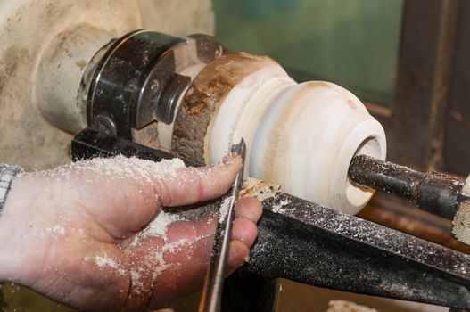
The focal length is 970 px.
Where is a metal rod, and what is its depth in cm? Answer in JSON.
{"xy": [408, 184], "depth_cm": 70.9}
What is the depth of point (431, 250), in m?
0.637
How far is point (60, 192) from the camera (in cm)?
68.0
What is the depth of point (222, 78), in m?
0.768
